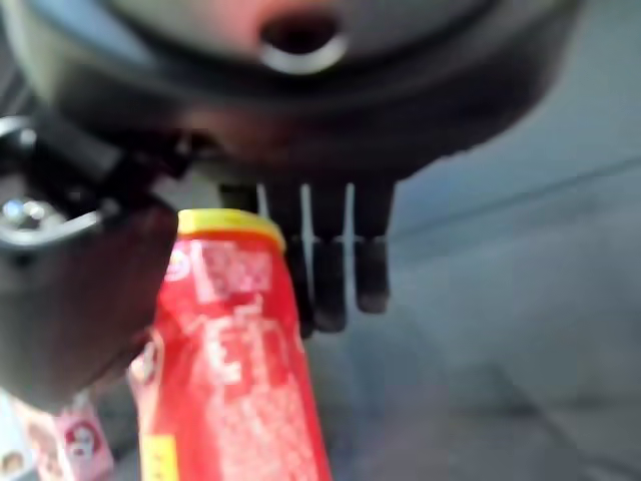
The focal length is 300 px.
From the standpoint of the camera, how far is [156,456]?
0.081m

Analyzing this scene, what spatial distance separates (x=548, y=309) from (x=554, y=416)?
0.329 feet

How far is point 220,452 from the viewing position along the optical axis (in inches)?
3.05

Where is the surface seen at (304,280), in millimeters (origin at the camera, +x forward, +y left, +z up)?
(118, 6, -11)

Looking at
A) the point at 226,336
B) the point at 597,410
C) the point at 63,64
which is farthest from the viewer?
the point at 597,410

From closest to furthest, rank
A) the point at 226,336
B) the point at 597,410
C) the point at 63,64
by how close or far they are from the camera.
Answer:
1. the point at 63,64
2. the point at 226,336
3. the point at 597,410

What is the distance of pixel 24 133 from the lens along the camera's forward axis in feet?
0.175

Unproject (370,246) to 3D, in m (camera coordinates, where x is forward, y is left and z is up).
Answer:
(0.122, -0.020, 0.002)

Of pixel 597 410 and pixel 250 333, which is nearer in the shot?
pixel 250 333

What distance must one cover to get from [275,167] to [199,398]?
0.063 m

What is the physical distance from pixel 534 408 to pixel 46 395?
37.0cm

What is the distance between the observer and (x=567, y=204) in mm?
270

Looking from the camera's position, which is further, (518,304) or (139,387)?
(518,304)

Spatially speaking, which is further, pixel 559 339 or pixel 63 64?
pixel 559 339

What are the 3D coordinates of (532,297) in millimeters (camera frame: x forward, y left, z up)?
(288, -202, -44)

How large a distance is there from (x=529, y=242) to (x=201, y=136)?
318mm

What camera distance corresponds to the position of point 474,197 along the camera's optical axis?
304mm

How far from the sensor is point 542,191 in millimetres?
278

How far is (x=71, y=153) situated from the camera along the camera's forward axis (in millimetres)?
55

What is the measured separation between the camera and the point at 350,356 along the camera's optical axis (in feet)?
1.262

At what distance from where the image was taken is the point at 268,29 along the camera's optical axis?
0.042 meters

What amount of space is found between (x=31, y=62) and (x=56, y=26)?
1.2cm

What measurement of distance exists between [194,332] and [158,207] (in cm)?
3.8
